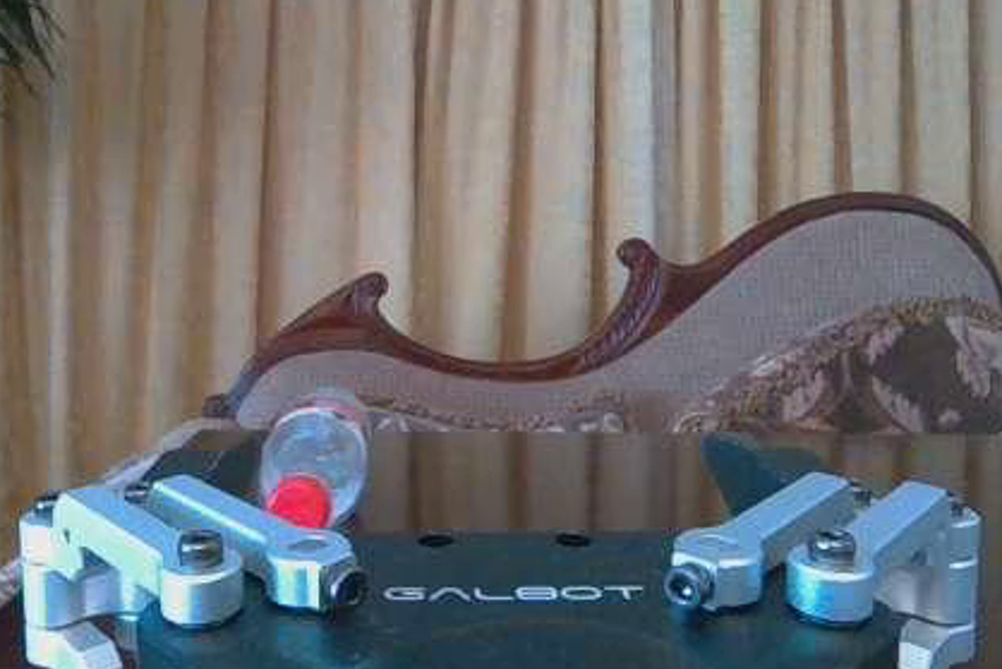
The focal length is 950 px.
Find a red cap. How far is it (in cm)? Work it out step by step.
Pixel: (300, 497)
Edge pixels: (277, 487), (328, 513)
Span in the image = √((328 - 277)² + (513 - 487)²) = 57 px
True span ≈ 2.9 cm
Distance from the camera = focal length · true span / span in the image = 950 · 2.9 / 57 = 48.3 cm
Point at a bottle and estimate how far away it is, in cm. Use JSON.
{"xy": [317, 447], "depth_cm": 56.8}
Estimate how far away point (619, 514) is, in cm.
57.5
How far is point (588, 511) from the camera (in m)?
0.582
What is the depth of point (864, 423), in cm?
170.2
